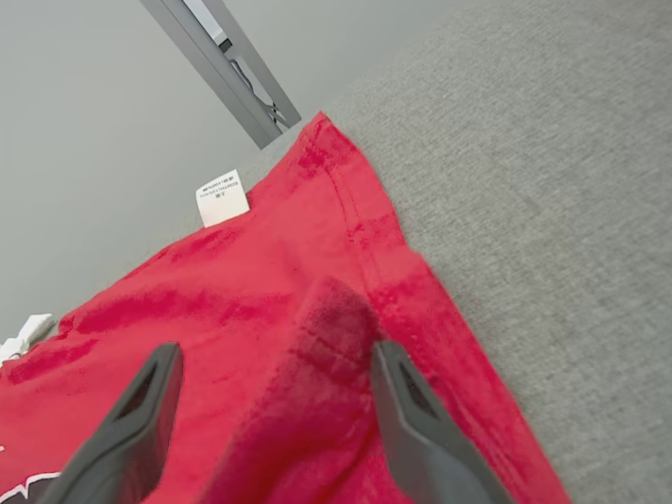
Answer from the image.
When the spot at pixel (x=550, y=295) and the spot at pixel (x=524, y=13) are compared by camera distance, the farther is the spot at pixel (x=524, y=13).
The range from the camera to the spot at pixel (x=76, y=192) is 62 cm.
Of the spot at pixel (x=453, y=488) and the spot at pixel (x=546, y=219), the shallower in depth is the spot at pixel (x=453, y=488).
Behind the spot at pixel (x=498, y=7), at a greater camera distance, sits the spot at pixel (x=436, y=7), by 32 cm.
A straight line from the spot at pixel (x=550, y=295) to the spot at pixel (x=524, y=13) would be 17 cm long.
